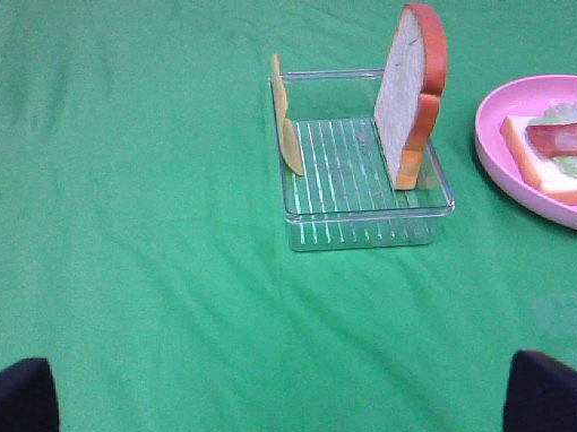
Operator: Checking alignment with the tray @ (339,155): does the arm go left or right?
Robot: Right
Operator: Is the tray @ (339,155) beyond where the jaws end up after a 20 centimeters advance along their pointing direction?
Robot: Yes
